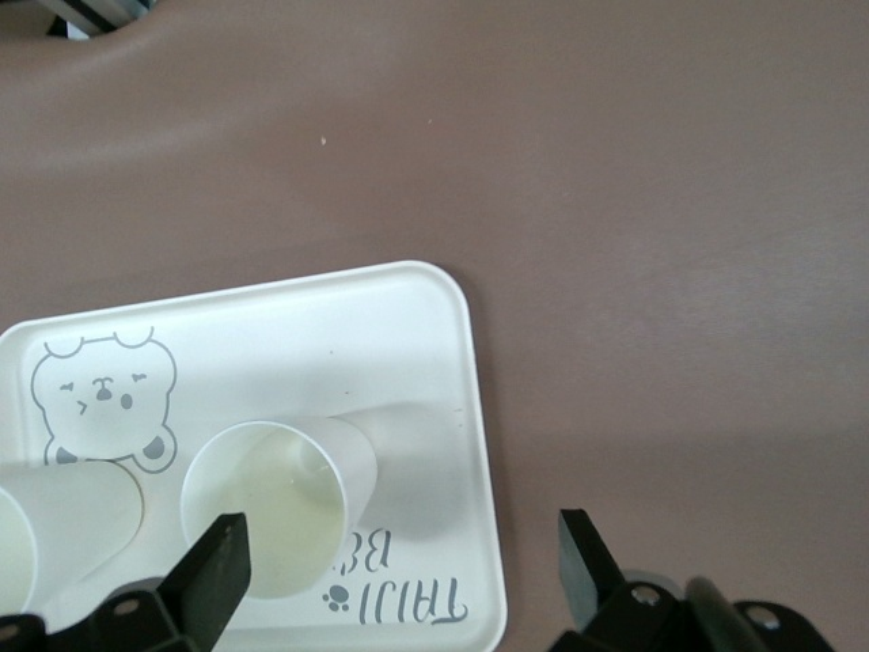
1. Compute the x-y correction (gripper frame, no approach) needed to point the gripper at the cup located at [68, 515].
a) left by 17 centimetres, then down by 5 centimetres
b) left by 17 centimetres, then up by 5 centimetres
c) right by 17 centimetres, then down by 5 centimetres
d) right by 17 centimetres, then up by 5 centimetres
a
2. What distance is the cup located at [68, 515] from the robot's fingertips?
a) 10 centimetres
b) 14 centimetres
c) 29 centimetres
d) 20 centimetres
d
